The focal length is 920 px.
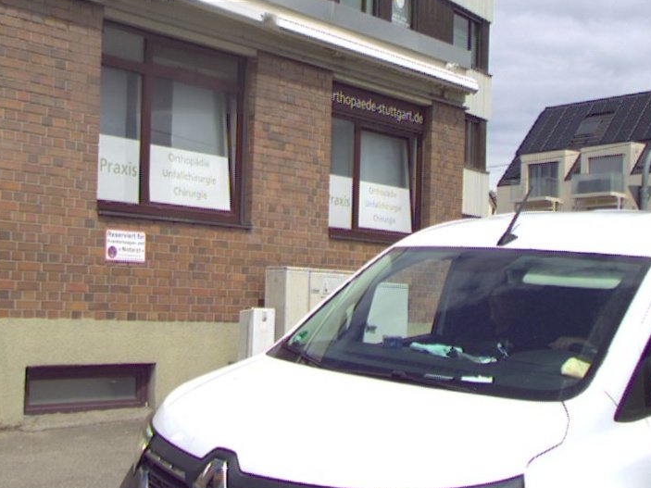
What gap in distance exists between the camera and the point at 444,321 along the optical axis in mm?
5271

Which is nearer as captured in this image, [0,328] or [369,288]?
[369,288]

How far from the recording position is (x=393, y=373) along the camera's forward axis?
351 cm

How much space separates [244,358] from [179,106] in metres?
6.10

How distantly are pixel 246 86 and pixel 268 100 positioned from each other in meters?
0.27

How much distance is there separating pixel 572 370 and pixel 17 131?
18.8 feet

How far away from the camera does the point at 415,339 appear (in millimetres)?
4063

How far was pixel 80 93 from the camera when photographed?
8145 millimetres

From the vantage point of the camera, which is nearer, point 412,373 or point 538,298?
point 412,373

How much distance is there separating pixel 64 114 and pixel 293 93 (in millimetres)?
3030

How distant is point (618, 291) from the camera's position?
3721 millimetres

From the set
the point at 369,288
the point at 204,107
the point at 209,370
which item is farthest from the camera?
the point at 204,107

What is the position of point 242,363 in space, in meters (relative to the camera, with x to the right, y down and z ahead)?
(-0.36, 0.50, 3.93)

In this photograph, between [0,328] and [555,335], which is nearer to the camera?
[555,335]

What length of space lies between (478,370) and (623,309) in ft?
1.95

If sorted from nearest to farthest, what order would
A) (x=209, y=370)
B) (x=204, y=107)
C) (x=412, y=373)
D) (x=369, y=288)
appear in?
(x=412, y=373) → (x=209, y=370) → (x=369, y=288) → (x=204, y=107)

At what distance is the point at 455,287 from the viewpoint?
5.29 m

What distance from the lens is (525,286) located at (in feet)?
14.8

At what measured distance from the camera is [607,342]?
3.49 m

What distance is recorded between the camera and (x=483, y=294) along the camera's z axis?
5.20 metres

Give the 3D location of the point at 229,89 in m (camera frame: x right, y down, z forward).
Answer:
(-1.08, -1.65, 10.24)

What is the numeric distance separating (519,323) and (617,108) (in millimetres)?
56442

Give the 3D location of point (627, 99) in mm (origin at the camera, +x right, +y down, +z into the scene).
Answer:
(17641, -8186, 58309)
